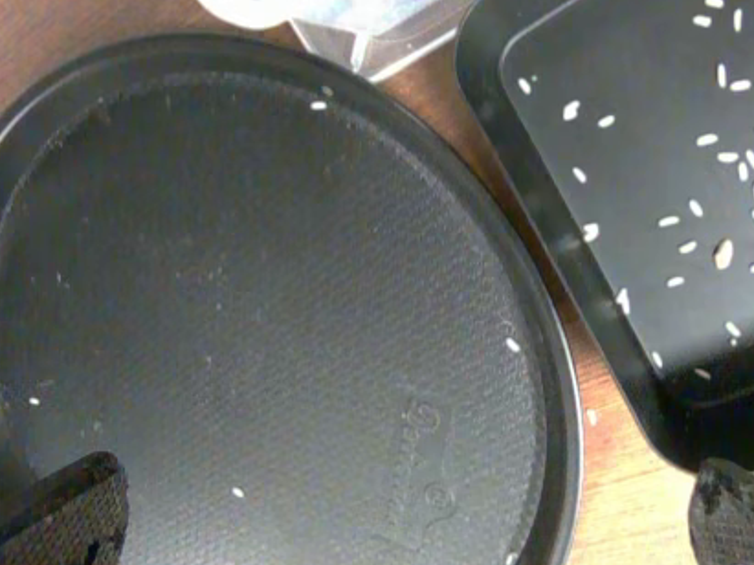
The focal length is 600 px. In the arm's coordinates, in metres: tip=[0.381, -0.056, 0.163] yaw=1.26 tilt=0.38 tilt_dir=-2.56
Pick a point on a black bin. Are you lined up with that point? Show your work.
Black bin: at (632, 160)
Going straight down, the gripper lands at: (520, 285)
Error right in the image ~ 0.039 m
Error up in the image ~ 0.048 m
Image right, in the arm's axes = (cos(yaw), sin(yaw)) = (cos(1.26), sin(1.26)) = (0.306, 0.952)
Image up, in the arm's axes = (-sin(yaw), cos(yaw)) = (-0.952, 0.306)
Move = error right * image right + error up * image up = 0.039 * (0.306, 0.952) + 0.048 * (-0.952, 0.306) = (-0.034, 0.052) m
New position = tip + move = (0.381, -0.056) + (-0.034, 0.052) = (0.347, -0.004) m
Length of the move = sqrt((-0.034)**2 + 0.052**2) = 0.062 m
Lined up (within 0.02 m)? 0.062 >= 0.02, so no
